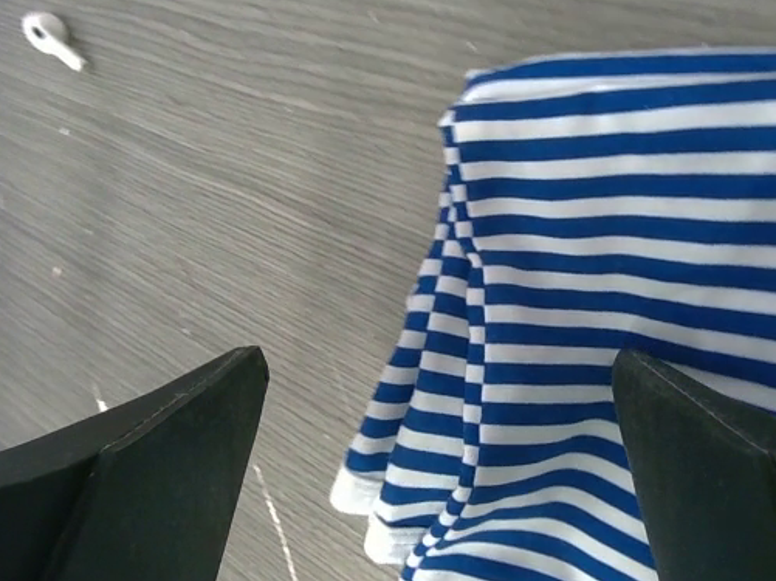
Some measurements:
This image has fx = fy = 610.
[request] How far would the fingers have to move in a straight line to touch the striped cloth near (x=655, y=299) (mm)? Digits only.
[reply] 53
